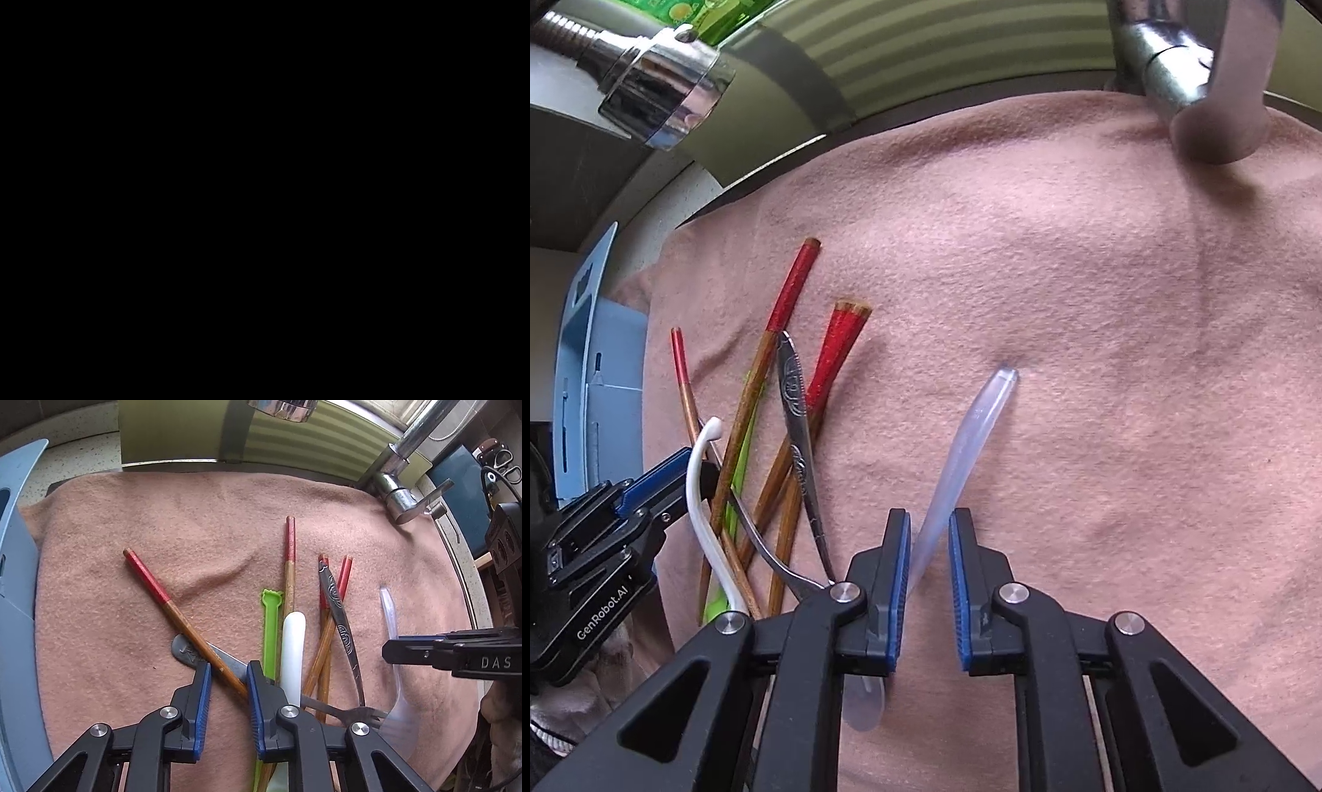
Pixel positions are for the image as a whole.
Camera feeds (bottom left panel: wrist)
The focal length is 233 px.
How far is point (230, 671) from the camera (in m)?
0.127
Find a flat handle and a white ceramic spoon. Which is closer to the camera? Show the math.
Flat handle: at (269, 629), depth ≈ 14.3 cm
White ceramic spoon: at (293, 644), depth ≈ 11.8 cm
Compare the depths: 11.8 < 14.3
Answer: white ceramic spoon
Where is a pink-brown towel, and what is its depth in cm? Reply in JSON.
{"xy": [157, 538], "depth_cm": 14.8}
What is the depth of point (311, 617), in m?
0.153
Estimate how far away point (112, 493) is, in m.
0.158
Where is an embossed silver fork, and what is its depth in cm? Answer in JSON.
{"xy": [341, 629], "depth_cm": 14.1}
